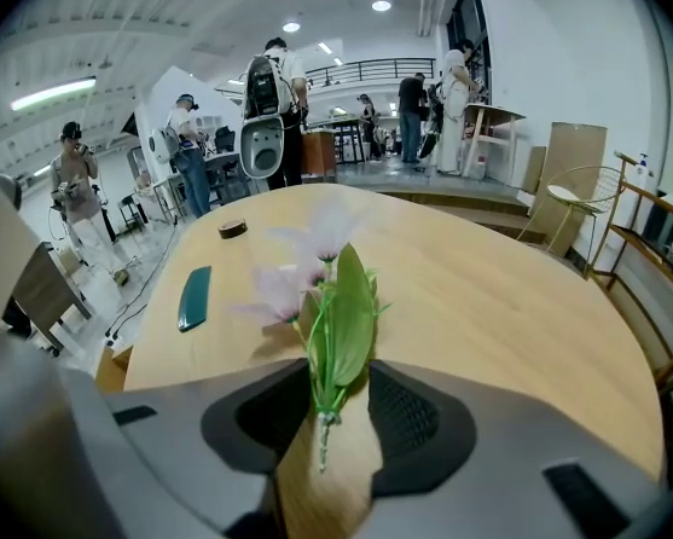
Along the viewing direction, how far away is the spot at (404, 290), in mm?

160

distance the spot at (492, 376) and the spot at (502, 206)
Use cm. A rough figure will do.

185

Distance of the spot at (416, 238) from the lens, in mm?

234

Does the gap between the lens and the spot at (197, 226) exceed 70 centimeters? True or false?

False.

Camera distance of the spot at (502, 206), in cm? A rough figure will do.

121

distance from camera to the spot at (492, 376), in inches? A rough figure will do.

3

